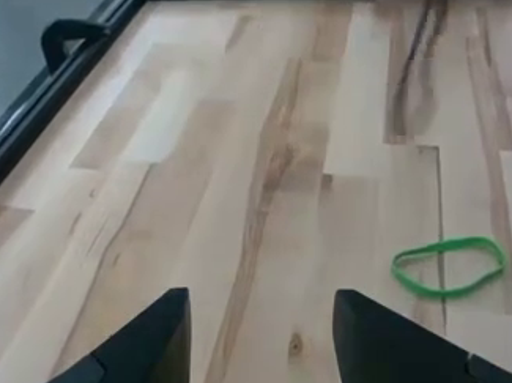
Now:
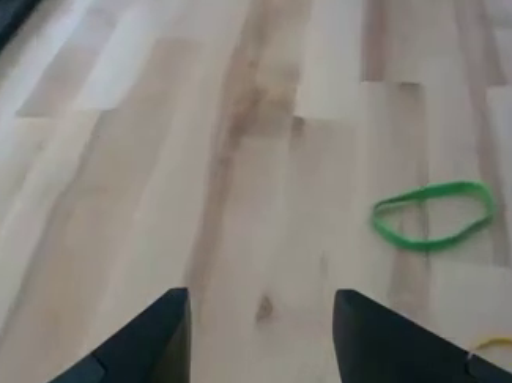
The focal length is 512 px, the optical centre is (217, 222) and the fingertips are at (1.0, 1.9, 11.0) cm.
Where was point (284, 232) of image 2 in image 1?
[313, 278]
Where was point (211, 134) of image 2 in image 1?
[248, 188]
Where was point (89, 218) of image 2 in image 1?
[136, 261]
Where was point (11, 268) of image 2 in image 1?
[66, 304]
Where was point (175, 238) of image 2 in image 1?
[215, 282]
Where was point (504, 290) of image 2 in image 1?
out of view
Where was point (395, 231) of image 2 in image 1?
[415, 280]
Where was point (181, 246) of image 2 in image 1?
[221, 290]
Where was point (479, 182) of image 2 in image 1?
[492, 237]
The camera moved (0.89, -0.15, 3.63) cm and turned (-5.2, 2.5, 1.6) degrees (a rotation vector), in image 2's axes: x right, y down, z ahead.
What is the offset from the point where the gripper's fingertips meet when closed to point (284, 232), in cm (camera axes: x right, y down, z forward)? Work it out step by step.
In image 1: (313, 278)
Lens distortion: small
Without the rotation = (313, 278) rotated by (5.2, -2.5, -1.6) degrees = (290, 229)
Shift in x = 290 - 284 = 6 px, too small to triangulate
Estimated depth ~ 30.2 cm
Right of the camera = (x - centre x) * depth / focal length = (284 - 217) * 30.2 / 512 = 4.0 cm
Down from the camera = (y - centre y) * depth / focal length = (232 - 222) * 30.2 / 512 = 0.6 cm
Offset = (right, down, depth) - fingertips = (4.0, 0.6, 30.2) - (1.0, 1.9, 11.0) = (3.0, -1.3, 19.2) cm
Between the fingers? no
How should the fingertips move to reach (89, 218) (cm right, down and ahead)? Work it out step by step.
In image 1: (136, 261)
Lens distortion: small
Without the rotation = (136, 261) rotated by (5.2, -2.5, -1.6) degrees = (114, 217)
Shift in x = 114 - 89 = 25 px
Pixels from centre = 114 - 217 = -103 px
Depth = (focal length * move right - pixels from centre * move ahead) / shift = (512 * 0.89 - (-103) * 3.63) / 25 = (455.68 - (-373.89)) / 25 = 829.57 / 25 = 33.2 cm
Right of the camera = (x - centre x) * depth / focal length = (89 - 217) * 33.2 / 512 = -8.3 cm
Down from the camera = (y - centre y) * depth / focal length = (218 - 222) * 33.2 / 512 = -0.3 cm
Offset = (right, down, depth) - fingertips = (-8.3, -0.3, 33.2) - (1.0, 1.9, 11.0) = (-9.3, -2.2, 22.2) cm
Between the fingers? no
